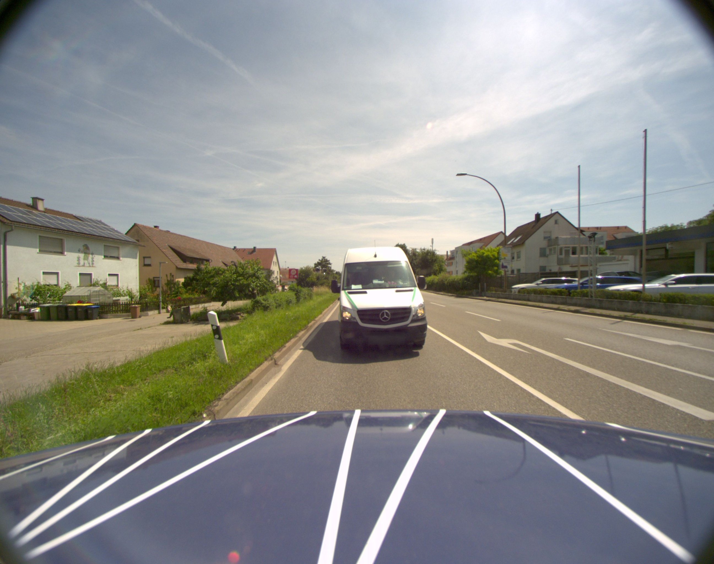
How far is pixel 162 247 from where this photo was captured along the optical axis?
33.8m

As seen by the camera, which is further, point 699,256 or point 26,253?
point 26,253

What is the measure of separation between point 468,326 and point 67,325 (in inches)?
916

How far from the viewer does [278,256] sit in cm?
7343

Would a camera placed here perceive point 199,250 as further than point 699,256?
Yes

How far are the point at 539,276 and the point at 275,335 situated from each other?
84.2 ft

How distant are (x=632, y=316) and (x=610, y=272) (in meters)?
14.5

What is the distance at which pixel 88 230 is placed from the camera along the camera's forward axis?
924 inches

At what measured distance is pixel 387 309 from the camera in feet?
17.3

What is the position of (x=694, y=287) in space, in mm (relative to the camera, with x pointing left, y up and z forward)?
(-13892, -106, 10353)

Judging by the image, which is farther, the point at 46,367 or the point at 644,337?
the point at 46,367

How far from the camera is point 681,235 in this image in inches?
615

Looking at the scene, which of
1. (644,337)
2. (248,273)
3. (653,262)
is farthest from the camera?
(653,262)

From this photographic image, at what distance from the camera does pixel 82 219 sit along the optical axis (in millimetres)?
25206

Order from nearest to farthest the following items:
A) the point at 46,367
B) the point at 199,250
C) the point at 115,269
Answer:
the point at 46,367
the point at 115,269
the point at 199,250

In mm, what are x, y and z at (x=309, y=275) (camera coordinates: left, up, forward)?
(9000, 1725, 45964)

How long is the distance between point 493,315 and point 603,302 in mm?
4593

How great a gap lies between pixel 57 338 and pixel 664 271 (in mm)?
40340

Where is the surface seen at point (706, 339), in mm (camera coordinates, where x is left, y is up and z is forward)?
(-8698, -1380, 6265)

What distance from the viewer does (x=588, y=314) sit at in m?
10.3

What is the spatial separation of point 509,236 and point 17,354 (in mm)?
57980

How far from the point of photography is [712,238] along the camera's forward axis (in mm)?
14311

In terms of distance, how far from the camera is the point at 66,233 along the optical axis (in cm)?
2048
